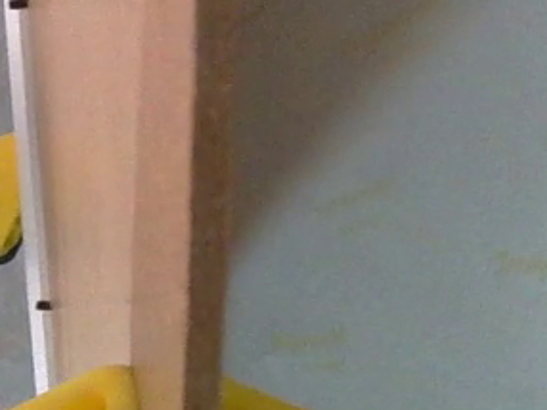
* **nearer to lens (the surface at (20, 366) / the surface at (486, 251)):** The surface at (486, 251).
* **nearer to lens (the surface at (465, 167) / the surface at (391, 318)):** The surface at (465, 167).
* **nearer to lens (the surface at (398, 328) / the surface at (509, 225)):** The surface at (509, 225).
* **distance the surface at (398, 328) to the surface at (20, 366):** 34 cm.
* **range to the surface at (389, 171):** 19 cm.
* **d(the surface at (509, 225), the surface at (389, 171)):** 3 cm.
